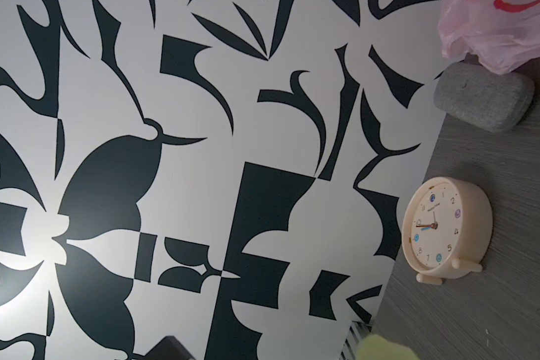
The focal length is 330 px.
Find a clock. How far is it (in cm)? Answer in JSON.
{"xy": [447, 219], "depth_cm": 42.1}
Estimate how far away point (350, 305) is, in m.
0.678
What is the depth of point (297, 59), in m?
0.559
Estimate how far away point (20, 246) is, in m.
0.635
